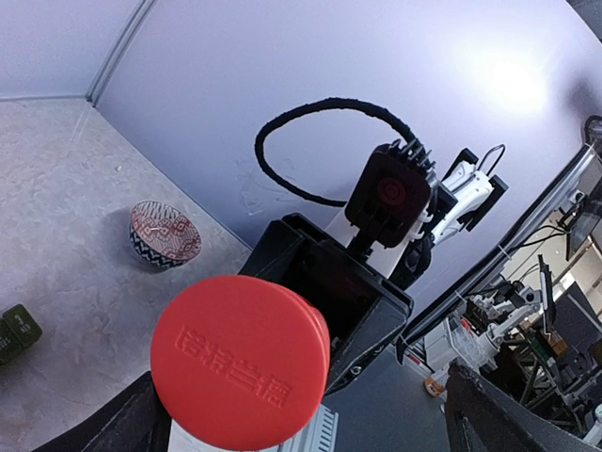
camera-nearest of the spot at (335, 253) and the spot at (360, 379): The spot at (335, 253).
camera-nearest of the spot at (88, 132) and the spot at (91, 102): The spot at (88, 132).
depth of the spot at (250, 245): 77.7 cm.
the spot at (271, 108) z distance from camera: 67.7 cm.
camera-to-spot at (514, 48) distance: 53.7 cm.
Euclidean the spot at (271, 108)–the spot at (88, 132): 39.7 cm.
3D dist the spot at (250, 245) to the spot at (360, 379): 39.1 cm.
